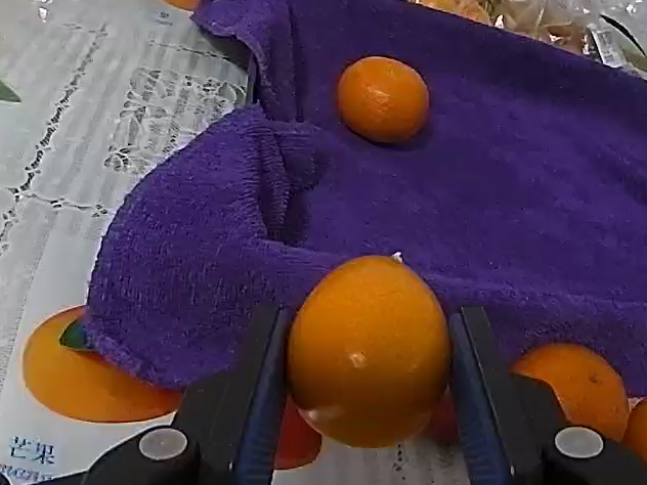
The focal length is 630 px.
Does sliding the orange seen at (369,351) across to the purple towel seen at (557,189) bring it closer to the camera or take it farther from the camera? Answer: farther
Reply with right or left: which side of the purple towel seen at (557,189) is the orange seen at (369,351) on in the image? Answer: left
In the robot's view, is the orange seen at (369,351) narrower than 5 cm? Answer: yes
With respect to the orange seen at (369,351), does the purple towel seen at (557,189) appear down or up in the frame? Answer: up
